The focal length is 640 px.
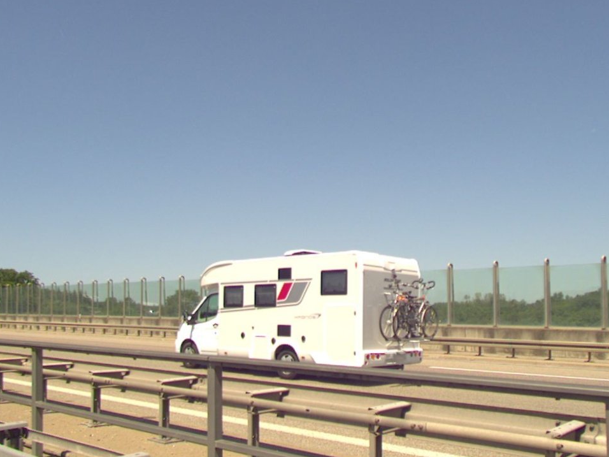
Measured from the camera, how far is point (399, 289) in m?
12.3

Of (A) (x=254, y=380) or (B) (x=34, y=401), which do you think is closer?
(B) (x=34, y=401)

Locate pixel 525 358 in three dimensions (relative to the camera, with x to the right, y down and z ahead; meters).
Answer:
(4.45, 2.55, 12.61)

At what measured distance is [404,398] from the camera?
36.6 feet

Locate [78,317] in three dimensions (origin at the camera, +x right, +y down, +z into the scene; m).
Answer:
(-15.18, 5.86, 42.51)

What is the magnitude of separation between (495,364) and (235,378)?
5.96 metres

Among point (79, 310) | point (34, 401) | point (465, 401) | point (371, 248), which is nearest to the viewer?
point (34, 401)

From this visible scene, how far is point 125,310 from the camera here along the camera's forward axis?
4151cm

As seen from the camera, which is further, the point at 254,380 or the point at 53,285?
the point at 53,285

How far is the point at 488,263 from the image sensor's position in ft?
38.9

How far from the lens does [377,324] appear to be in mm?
12675

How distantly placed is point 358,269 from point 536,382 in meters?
5.37

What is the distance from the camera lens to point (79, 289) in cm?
4577

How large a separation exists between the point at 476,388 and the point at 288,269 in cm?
483

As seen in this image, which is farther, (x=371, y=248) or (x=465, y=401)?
(x=371, y=248)

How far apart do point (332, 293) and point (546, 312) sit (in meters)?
4.29

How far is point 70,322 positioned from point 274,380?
35646mm

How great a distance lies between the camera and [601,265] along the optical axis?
22.0m

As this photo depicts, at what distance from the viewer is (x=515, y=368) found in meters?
12.2

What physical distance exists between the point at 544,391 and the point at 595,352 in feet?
30.0

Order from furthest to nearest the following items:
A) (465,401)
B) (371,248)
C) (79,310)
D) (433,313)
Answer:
(79,310) > (371,248) > (433,313) > (465,401)

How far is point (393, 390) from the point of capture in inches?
494

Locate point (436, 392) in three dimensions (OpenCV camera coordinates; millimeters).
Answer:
(2519, 3059, 11955)
